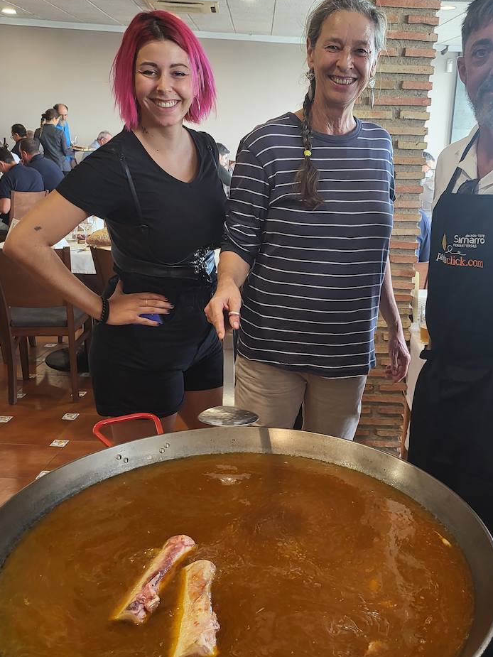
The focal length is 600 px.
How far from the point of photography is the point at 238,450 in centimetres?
146

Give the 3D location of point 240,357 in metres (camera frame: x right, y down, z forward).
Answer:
(-0.02, 0.09, 1.94)

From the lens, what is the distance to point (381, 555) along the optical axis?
44.2 inches

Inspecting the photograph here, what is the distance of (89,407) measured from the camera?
413cm

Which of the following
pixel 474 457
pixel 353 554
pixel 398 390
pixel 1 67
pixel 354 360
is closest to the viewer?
pixel 353 554

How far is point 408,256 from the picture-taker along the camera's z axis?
10.6 ft

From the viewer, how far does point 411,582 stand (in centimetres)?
105

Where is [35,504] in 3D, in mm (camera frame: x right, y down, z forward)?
(-414, 347, 1217)

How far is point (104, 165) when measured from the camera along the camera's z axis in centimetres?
175

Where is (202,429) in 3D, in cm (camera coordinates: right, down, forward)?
(-10, 24, 144)

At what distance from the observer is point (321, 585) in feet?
3.47

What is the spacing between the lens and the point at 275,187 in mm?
1714

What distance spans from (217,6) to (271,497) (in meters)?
9.97

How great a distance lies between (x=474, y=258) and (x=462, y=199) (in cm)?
16

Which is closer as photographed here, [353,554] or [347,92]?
[353,554]

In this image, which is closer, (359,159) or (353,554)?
(353,554)

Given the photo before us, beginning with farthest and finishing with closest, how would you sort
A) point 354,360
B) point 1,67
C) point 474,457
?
point 1,67, point 354,360, point 474,457

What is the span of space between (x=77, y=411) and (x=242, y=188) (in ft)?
9.03

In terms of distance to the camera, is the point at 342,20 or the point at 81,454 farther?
the point at 81,454

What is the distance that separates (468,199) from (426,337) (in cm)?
121

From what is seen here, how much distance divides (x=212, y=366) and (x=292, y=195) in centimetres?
68

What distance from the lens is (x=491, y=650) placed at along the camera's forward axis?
5.19ft

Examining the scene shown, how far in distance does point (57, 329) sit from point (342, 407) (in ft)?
8.94
